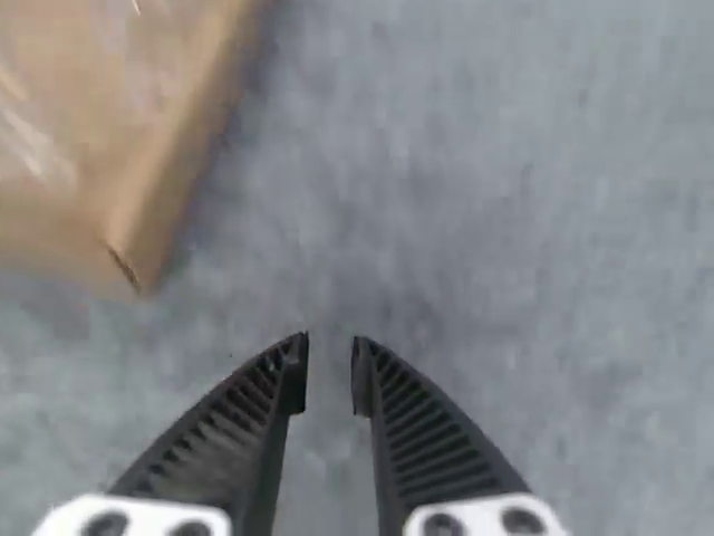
Query: For this photo, is the surface at (x=643, y=370) or the surface at (x=131, y=373) closer to the camera?
Result: The surface at (x=131, y=373)
Query: At what distance from the camera does the surface at (x=524, y=212) appear?
Result: Approx. 8.9 in
Query: So how far away from us is the surface at (x=637, y=160) in this picture?
Result: Approx. 9.9 in
Query: is the surface at (x=474, y=300) closer than 4 in to the camera
Reply YES or NO.
Result: NO
